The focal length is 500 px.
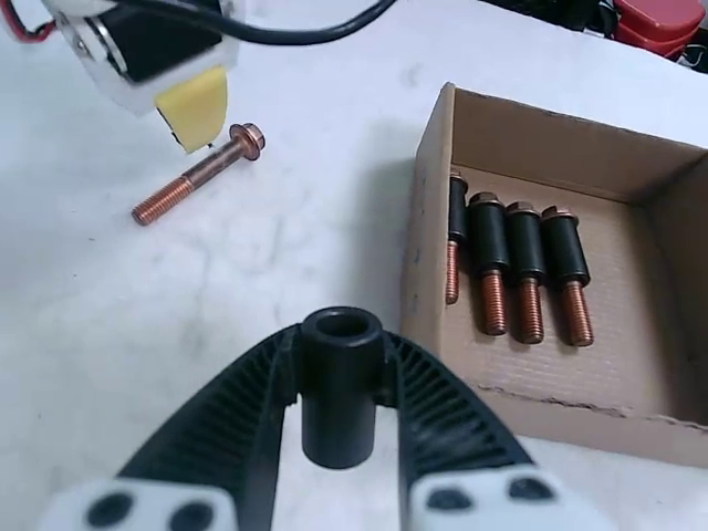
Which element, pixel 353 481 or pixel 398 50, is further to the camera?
pixel 398 50

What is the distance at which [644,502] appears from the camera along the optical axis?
206 millimetres

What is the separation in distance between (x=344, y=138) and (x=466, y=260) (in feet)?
0.333

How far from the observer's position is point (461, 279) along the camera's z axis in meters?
0.247

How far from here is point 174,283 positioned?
22.0 centimetres

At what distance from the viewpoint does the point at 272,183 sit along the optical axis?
10.27 inches

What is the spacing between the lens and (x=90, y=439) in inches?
7.10

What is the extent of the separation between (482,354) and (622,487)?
7.7cm

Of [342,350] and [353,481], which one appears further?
[353,481]

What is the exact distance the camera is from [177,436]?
0.090m

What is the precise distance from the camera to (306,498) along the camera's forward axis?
7.22 inches

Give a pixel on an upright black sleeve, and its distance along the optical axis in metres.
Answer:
[340,405], 0.122 metres

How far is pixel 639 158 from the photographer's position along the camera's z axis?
0.268 metres

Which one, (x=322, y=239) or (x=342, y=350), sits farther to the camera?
(x=322, y=239)

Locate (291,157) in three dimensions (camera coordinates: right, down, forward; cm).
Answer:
(-4.0, -5.9, 27.3)

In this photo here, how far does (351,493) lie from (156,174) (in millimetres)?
176

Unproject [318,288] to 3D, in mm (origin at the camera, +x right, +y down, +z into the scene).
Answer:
(-21, 10, 231)

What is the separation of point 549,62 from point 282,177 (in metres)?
0.239

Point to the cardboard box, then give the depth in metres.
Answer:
(426, 254), 0.206 metres
